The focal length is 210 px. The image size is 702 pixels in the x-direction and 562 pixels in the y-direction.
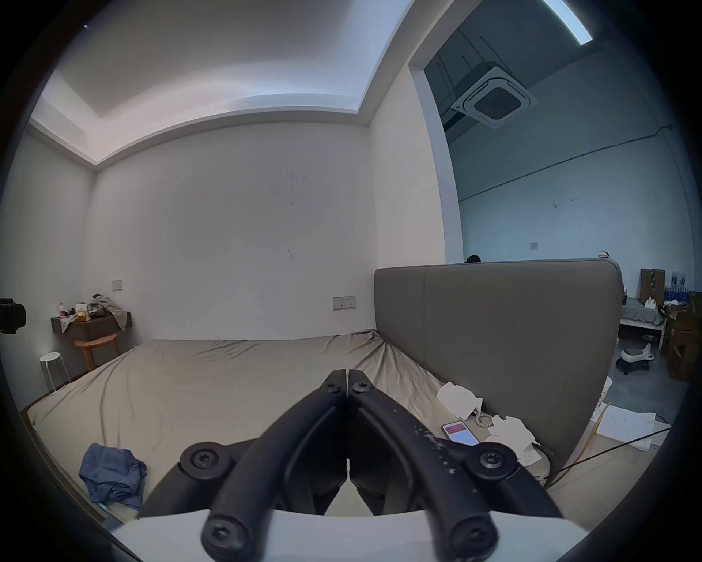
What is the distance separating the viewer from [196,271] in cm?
133.4

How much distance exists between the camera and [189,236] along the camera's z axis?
1.311 m

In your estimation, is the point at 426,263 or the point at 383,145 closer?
the point at 426,263

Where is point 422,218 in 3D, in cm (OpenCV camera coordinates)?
(36.6, -32.7, 100.2)

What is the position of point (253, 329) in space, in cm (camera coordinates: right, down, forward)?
(-74.7, 36.8, 145.3)

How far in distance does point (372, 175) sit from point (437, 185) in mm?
938

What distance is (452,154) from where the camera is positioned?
5.504 metres

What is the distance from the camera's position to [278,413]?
2.034 feet

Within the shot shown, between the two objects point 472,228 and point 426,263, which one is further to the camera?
point 472,228

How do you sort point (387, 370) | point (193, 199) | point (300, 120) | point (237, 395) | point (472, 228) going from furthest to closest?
point (472, 228)
point (300, 120)
point (193, 199)
point (387, 370)
point (237, 395)

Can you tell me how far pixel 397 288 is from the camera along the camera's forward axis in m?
1.182

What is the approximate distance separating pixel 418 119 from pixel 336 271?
1.182 m

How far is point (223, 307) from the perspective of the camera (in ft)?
4.575

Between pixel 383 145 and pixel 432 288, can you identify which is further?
pixel 383 145

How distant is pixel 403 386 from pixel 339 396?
2.783 feet

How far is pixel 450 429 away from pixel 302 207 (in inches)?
63.16

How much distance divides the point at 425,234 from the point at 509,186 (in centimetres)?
503.5

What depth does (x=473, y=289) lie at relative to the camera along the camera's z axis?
59.9cm

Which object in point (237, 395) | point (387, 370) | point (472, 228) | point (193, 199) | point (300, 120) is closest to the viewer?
point (237, 395)

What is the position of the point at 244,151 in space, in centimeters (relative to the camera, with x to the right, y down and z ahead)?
(-90.5, -109.8, 138.2)

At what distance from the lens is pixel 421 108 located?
81.9 centimetres

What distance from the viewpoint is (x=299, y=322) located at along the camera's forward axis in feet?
5.025

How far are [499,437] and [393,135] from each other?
164.5cm
